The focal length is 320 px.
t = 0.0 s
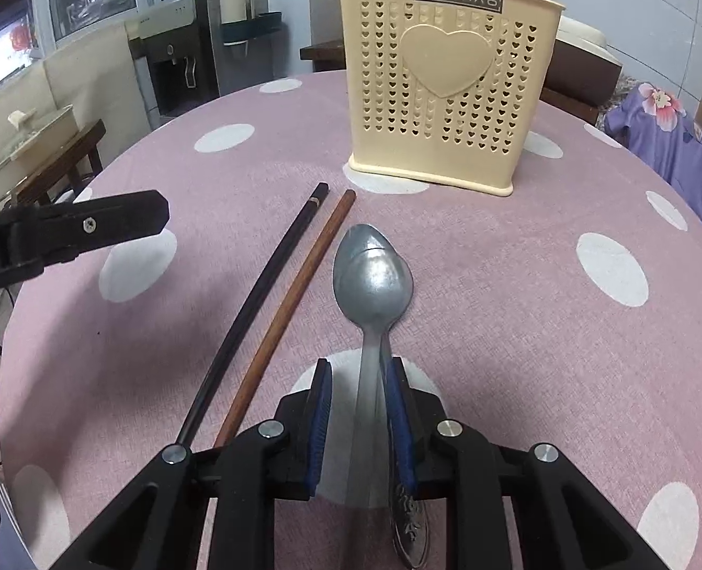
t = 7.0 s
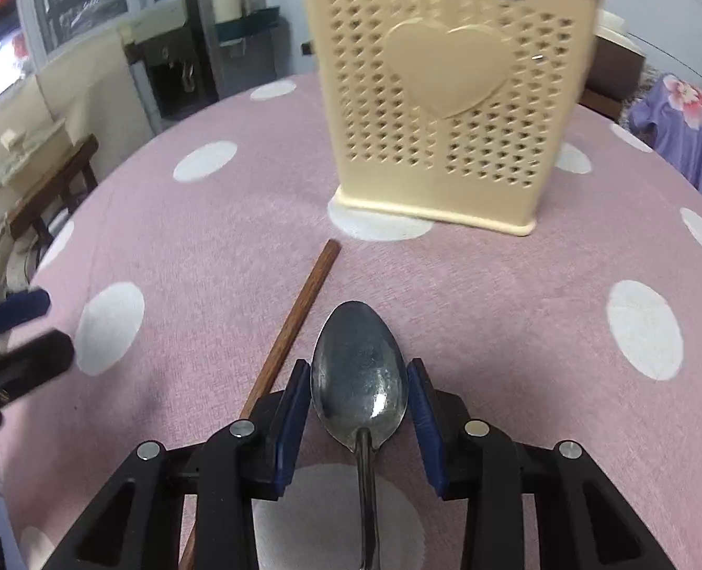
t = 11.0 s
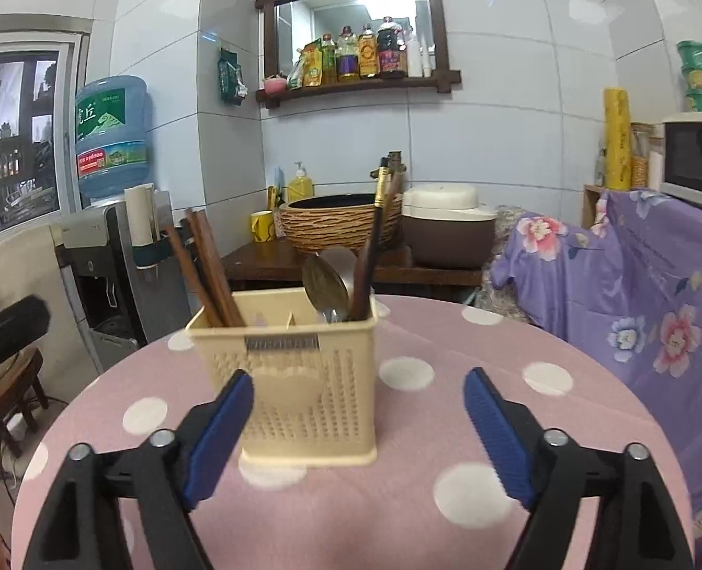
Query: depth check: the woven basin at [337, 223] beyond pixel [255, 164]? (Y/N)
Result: N.
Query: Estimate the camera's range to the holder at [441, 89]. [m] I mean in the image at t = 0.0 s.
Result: The camera is 0.174 meters from the holder at [441, 89].
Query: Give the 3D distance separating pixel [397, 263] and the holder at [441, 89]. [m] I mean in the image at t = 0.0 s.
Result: My estimate is 0.122 meters.
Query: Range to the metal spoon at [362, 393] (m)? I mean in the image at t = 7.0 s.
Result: The metal spoon at [362, 393] sits about 0.111 meters away.
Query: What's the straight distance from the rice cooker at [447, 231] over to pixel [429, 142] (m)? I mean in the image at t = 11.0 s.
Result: Straight line: 0.552 meters.
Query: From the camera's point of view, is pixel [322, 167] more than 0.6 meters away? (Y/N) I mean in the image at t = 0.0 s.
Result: N.
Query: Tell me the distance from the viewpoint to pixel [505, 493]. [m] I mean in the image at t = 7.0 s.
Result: Somewhere near 0.052 meters.
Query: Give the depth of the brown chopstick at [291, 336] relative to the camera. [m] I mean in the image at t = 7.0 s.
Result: Around 0.149 meters.
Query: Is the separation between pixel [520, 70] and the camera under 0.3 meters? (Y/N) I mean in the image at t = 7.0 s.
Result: Y.
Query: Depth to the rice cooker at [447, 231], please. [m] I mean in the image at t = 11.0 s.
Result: It's roughly 0.690 meters from the lens.
